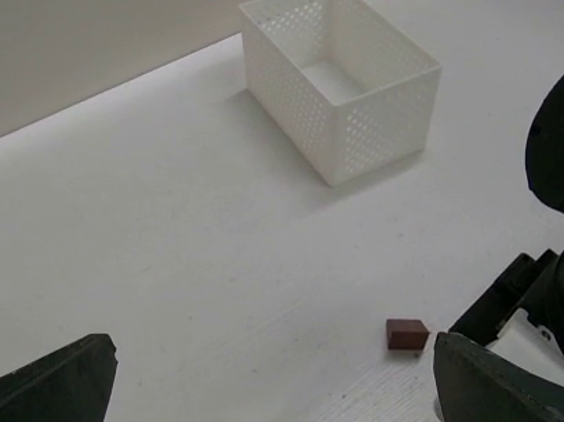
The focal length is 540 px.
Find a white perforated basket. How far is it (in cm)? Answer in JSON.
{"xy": [346, 84], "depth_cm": 63.8}
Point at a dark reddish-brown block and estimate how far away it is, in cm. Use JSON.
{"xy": [407, 334], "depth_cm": 42.8}
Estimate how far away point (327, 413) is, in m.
0.415
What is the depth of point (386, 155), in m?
0.550
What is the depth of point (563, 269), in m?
0.270
